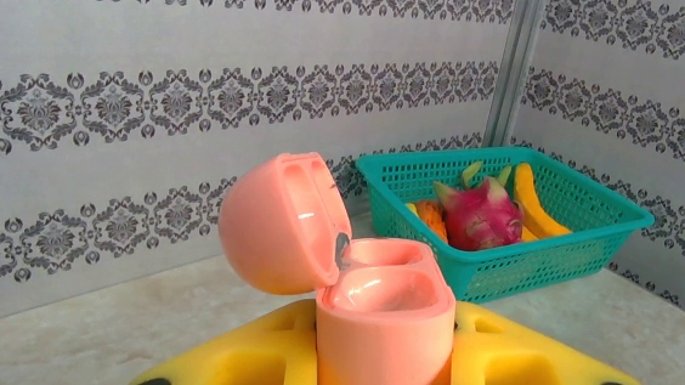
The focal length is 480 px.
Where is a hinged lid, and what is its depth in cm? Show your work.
Position in the image: (284, 225)
Edges: (263, 164), (305, 292)
Apparent size = sqrt((305 - 263)^2 + (292 - 164)^2) = 135 px
Physical size ≈ 2.2 cm
Depth = focal length * physical size / apparent size = 480 * 2.2 / 135 = 7.8 cm
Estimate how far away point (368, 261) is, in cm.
9.6
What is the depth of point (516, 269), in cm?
56.0
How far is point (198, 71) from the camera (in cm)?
49.8
